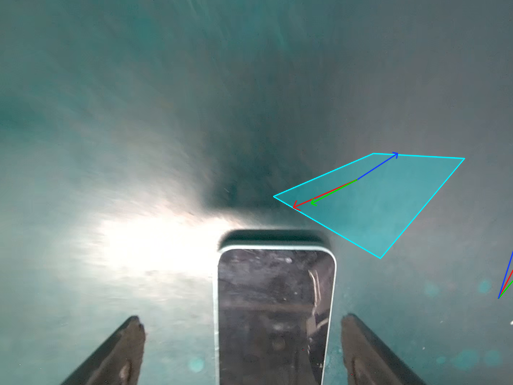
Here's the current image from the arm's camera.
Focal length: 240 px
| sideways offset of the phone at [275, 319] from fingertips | Right 22 millimetres. |
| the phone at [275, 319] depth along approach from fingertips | 40 millimetres. |
